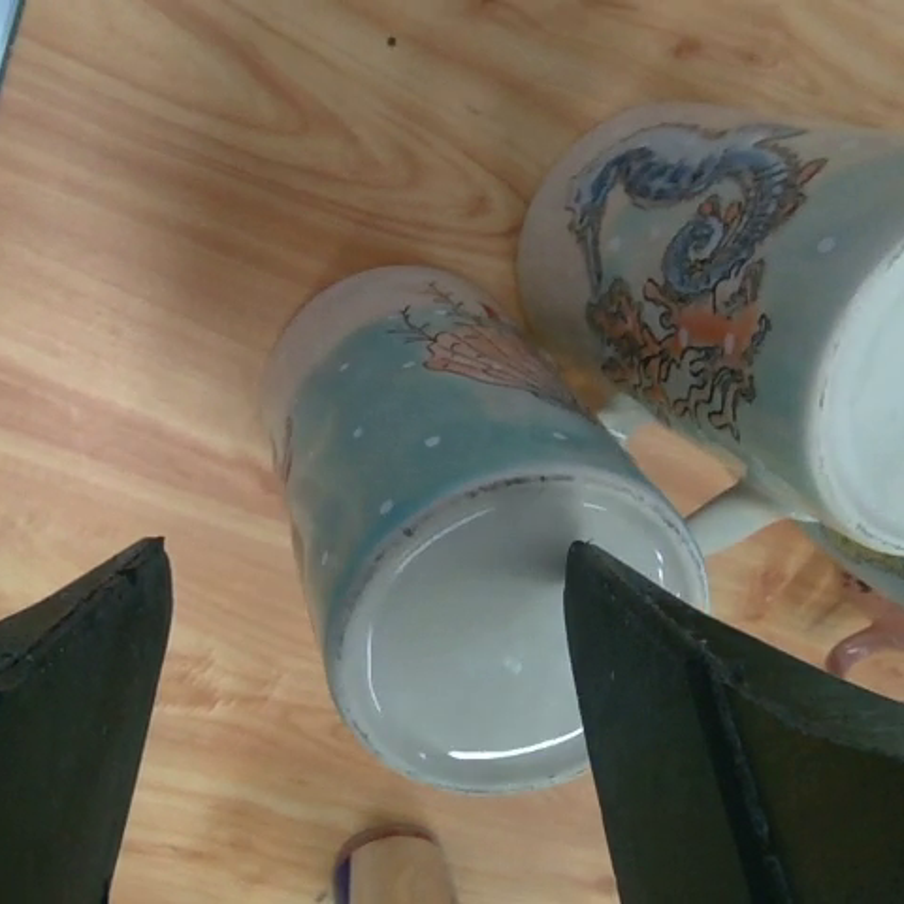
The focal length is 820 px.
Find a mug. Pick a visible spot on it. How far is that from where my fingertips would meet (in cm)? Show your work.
Where the fingertips would meet: pixel (364, 555), depth ≈ 14.9 cm
Mug: pixel (449, 466), depth ≈ 14.7 cm
Ahead = object depth - fingertip depth = 14.7 - 14.9 = -0.2 cm
Right of the fingertips ≈ 1.5 cm
Down from the fingertips ≈ -1.6 cm
Total distance = sqrt(ahead^2 + right^2 + down^2) = sqrt((-0.2)^2 + 1.5^2 + (-1.6)^2) = 2.2 cm
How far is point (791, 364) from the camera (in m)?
0.145
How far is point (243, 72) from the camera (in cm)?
23.1
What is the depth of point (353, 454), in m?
0.170
